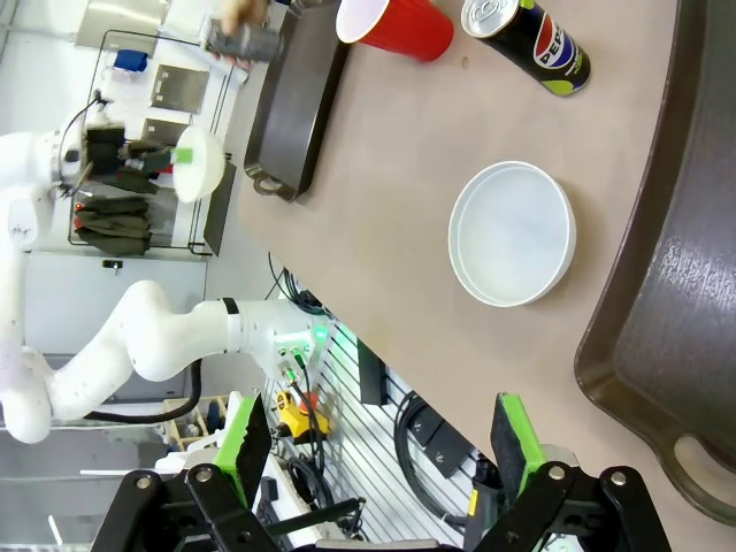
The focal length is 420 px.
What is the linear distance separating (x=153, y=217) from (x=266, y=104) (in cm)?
344.5

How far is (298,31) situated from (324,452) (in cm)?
86.9

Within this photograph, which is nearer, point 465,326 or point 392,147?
point 465,326

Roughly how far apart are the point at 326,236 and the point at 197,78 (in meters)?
3.634

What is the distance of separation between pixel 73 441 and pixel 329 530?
3.526 meters

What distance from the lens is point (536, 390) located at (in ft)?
1.089

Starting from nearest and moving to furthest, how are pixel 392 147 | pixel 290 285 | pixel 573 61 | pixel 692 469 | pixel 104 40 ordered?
pixel 692 469
pixel 573 61
pixel 392 147
pixel 290 285
pixel 104 40

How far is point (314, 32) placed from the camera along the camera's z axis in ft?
2.097

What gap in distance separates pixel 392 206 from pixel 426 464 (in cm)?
40.7

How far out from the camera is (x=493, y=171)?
0.326 meters

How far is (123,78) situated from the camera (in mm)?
2939

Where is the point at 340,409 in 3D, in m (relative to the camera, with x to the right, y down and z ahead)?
(-0.066, 0.251, 0.819)

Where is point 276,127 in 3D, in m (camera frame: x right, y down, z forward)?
(-0.179, -0.292, 0.720)

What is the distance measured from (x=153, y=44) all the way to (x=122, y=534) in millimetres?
4089

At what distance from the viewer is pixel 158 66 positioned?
10.019 feet

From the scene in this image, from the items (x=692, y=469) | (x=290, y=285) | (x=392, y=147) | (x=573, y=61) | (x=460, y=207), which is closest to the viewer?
(x=692, y=469)

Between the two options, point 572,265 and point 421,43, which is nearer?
point 572,265

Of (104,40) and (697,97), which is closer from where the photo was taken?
(697,97)

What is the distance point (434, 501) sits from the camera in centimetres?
60.6

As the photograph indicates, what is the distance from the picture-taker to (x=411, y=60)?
1.516ft

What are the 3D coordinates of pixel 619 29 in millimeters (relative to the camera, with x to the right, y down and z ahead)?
(205, -214, 259)

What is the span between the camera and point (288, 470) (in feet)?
3.057

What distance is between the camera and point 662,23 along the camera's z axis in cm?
22.6
